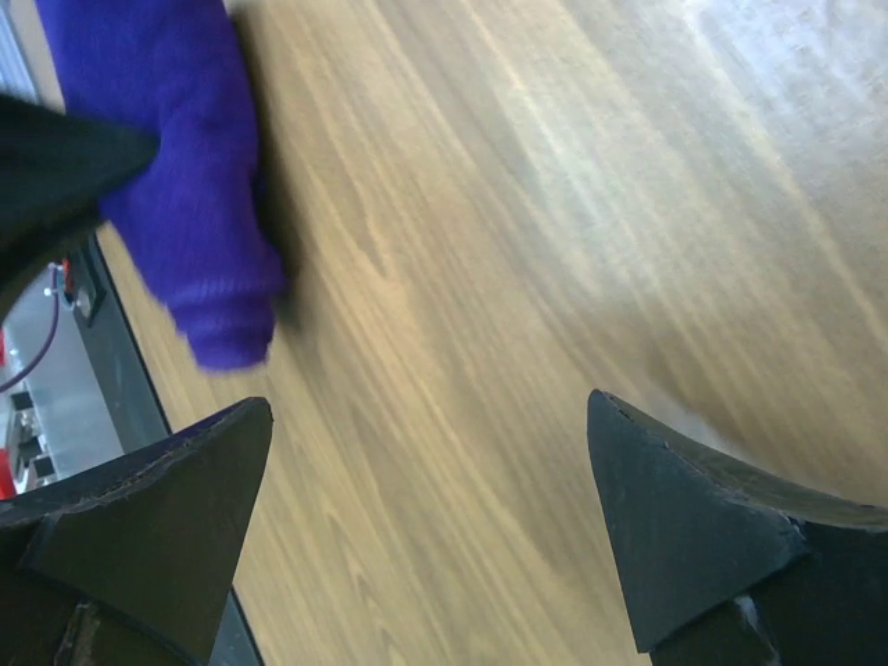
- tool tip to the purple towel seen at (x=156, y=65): 20.7 cm.
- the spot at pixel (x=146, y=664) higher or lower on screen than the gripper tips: Lower.
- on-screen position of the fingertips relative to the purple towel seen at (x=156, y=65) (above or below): Below.
